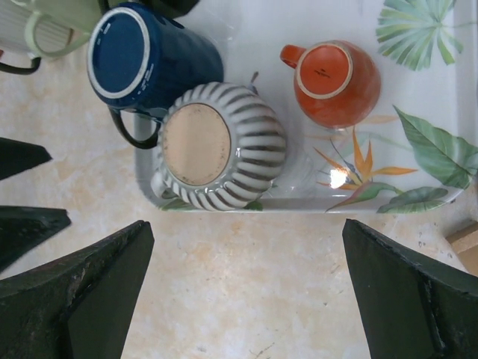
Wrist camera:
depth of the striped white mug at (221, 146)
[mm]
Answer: I'd say 222 millimetres.
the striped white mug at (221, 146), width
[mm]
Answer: Around 98 millimetres across.
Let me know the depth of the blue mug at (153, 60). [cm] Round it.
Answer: 24 centimetres.
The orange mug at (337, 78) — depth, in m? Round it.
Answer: Estimated at 0.21 metres.
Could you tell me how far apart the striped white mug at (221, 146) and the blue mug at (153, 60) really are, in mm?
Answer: The distance is about 85 millimetres.
